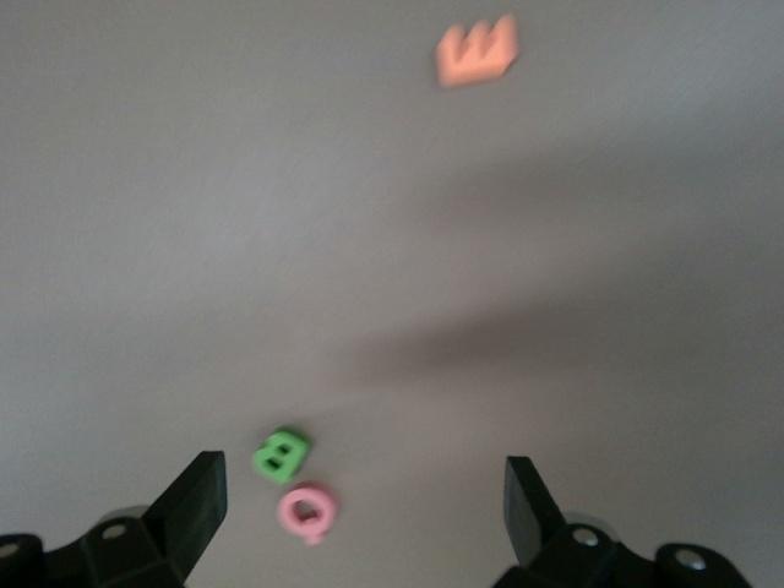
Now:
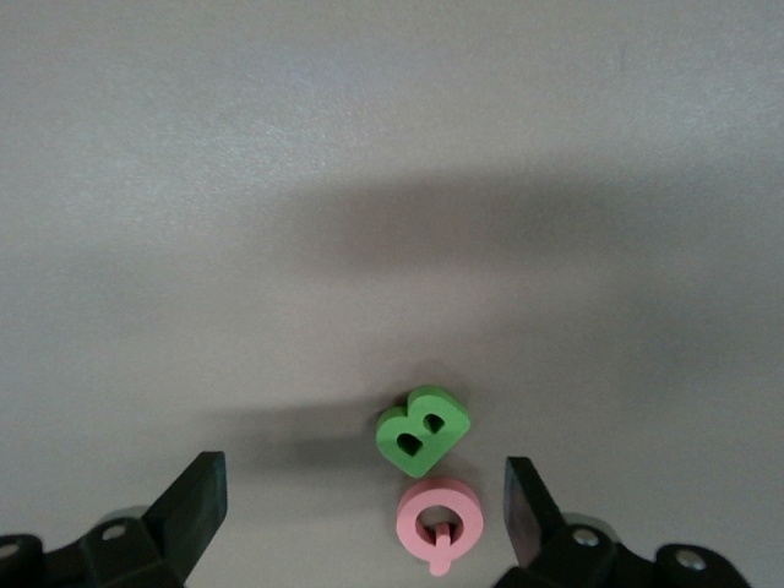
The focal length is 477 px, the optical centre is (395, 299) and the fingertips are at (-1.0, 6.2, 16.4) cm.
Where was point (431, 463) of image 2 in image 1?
[289, 474]
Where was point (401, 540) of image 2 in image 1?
[280, 524]
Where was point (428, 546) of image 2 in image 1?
[301, 528]
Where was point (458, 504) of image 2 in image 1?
[313, 498]
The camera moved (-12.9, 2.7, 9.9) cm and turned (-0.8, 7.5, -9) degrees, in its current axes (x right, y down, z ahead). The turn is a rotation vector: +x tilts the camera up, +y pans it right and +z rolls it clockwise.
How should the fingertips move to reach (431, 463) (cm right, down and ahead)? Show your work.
Match in image 1: (289, 474)
Lens distortion: small
Without the rotation = (289, 474) rotated by (0.8, -7.5, 9) degrees = (195, 449)
Disparity in x = 195 - 431 = -236 px
Pixels from centre = 195 - 395 = -200 px
Depth = (focal length * move right - pixels from centre * move ahead) / disparity = (477 * (-12.9) - (-200) * 9.9) / (-236) = (-6153.3 - (-1980)) / (-236) = -4173.3 / (-236) = 17.7 cm
Right of the camera = (x - centre x) * depth / focal length = (431 - 395) * 17.7 / 477 = 1.3 cm
Down from the camera = (y - centre y) * depth / focal length = (463 - 299) * 17.7 / 477 = 6.1 cm
Offset = (right, down, depth) - fingertips = (1.3, 6.1, 17.7) - (-1.0, 6.2, 16.4) = (2.3, -0.1, 1.3) cm
Would closing now pinch that exact spot? maybe
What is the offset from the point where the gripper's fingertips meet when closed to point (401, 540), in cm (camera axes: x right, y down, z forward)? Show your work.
Match in image 1: (280, 524)
Lens distortion: small
Without the rotation = (280, 524) rotated by (0.8, -7.5, 9) degrees = (177, 500)
Disparity in x = 177 - 401 = -224 px
Pixels from centre = 177 - 395 = -218 px
Depth = (focal length * move right - pixels from centre * move ahead) / disparity = (477 * (-12.9) - (-218) * 9.9) / (-224) = (-6153.3 - (-2158.2)) / (-224) = -3995.1 / (-224) = 17.8 cm
Right of the camera = (x - centre x) * depth / focal length = (401 - 395) * 17.8 / 477 = 0.2 cm
Down from the camera = (y - centre y) * depth / focal length = (540 - 299) * 17.8 / 477 = 9.0 cm
Offset = (right, down, depth) - fingertips = (0.2, 9.0, 17.8) - (-1.0, 6.2, 16.4) = (1.2, 2.8, 1.4) cm
Would closing now pinch that exact spot? no
